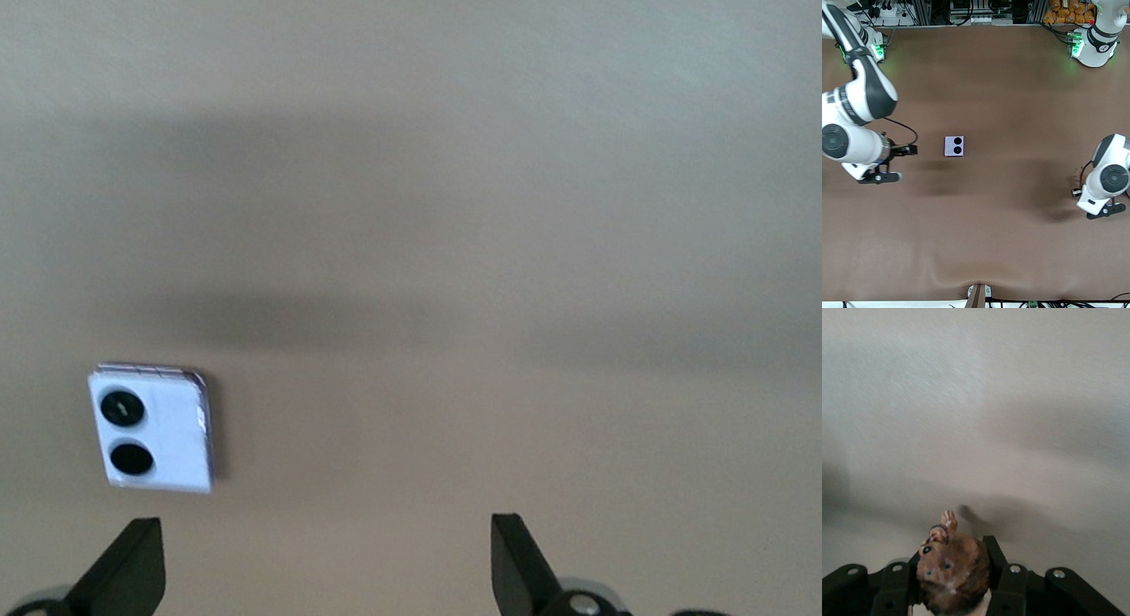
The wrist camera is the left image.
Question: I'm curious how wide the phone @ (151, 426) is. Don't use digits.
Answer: seven centimetres

